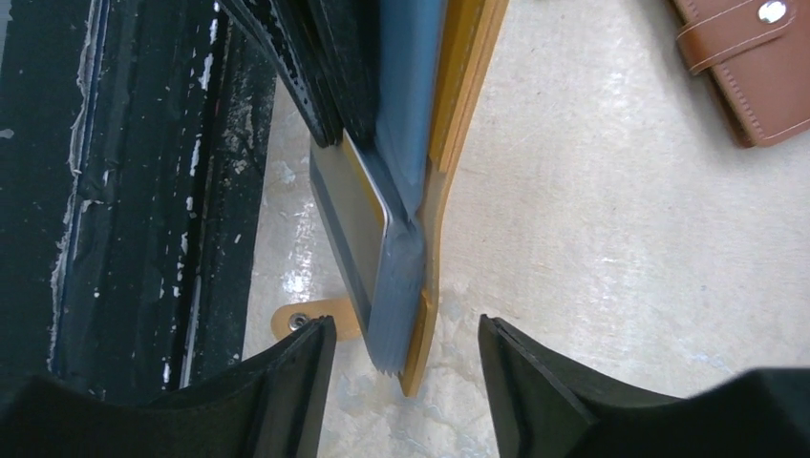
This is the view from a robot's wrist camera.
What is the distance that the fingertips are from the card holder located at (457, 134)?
approx. 90 mm
